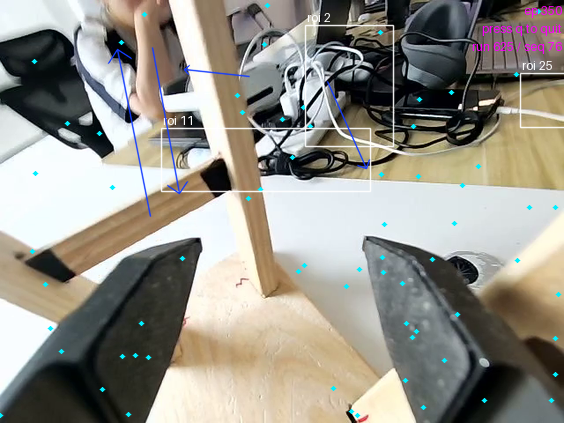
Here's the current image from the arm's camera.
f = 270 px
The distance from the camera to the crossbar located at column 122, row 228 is 164mm.
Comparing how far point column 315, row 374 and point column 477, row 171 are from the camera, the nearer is point column 315, row 374.
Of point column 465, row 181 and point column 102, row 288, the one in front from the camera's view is point column 102, row 288.
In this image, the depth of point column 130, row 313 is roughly 61mm.
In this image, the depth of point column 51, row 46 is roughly 1122mm.
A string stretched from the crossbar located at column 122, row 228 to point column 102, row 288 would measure 115mm.
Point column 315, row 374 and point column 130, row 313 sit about 170mm from each other.
